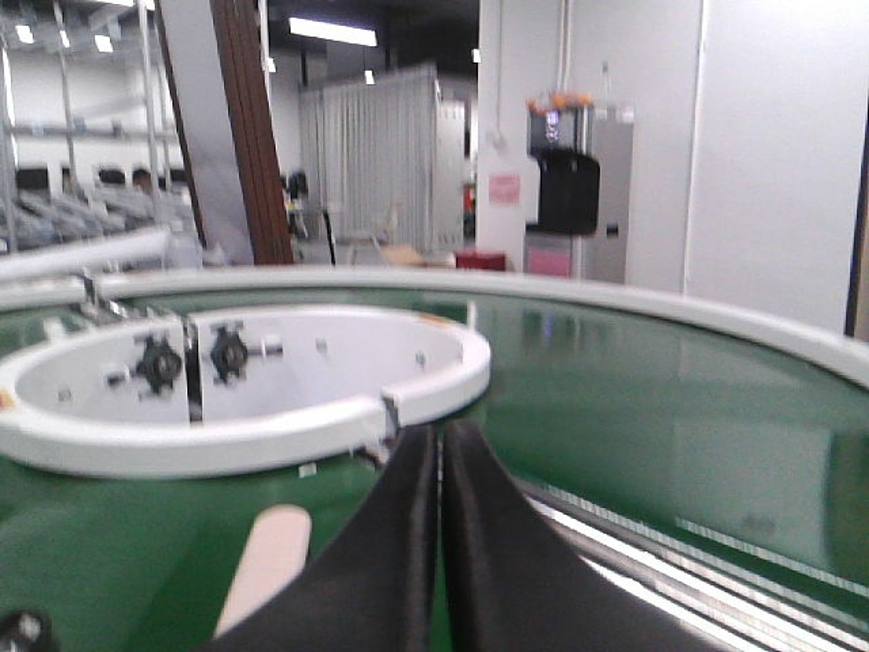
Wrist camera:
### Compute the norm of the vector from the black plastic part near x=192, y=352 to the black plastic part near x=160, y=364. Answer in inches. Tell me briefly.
approx 2.6 in

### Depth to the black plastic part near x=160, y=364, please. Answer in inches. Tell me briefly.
Depth: 40.6 in.

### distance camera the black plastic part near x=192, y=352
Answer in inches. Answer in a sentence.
The depth is 42.9 in.

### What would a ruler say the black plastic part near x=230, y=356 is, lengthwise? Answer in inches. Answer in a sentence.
I'd say 3.3 in.

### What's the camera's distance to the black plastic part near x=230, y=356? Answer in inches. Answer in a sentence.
I'd say 43.8 in.

